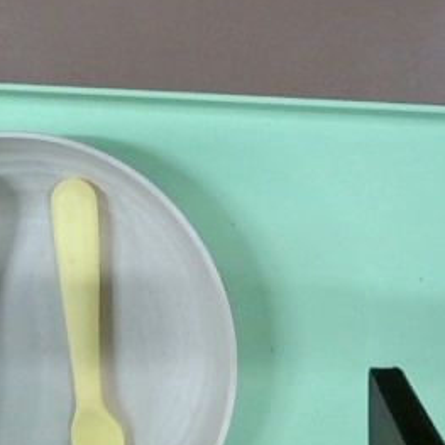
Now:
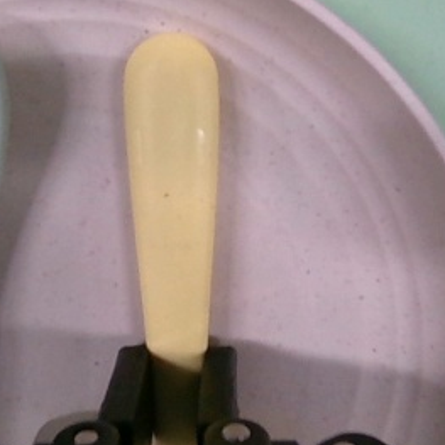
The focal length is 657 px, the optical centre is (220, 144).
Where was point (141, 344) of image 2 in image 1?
[67, 339]
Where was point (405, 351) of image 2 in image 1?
[207, 334]
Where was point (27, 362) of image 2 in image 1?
[10, 353]
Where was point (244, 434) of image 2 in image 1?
on the gripper
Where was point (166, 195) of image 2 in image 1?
[69, 259]
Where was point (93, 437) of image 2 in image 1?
on the gripper
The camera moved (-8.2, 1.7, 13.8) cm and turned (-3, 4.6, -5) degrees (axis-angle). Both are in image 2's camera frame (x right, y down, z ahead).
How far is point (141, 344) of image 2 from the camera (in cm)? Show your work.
Match in image 1: (67, 339)
Lens distortion: small
Corrected for the turn = (67, 339) rotated by (3, -4.6, 5) degrees = (-2, 290)
Disparity in x = -2 − 141 = -143 px
Pixels from centre = -2 − 220 = -222 px
Depth = (focal length × move right − pixels from centre × move ahead) / disparity = (657 × (-8.2) − (-222) × 13.8) / (-143) = (-5387.4 − (-3063.6)) / (-143) = -2323.8 / (-143) = 16.3 cm
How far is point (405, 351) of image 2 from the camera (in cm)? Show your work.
Match in image 1: (207, 334)
Lens distortion: small
Corrected for the turn = (207, 334) rotated by (3, -4.6, 5) degrees = (140, 294)
Disparity in x = 140 − 405 = -265 px
Pixels from centre = 140 − 220 = -80 px
Depth = (focal length × move right − pixels from centre × move ahead) / disparity = (657 × (-8.2) − (-80) × 13.8) / (-265) = (-5387.4 − (-1104)) / (-265) = -4283.4 / (-265) = 16.2 cm
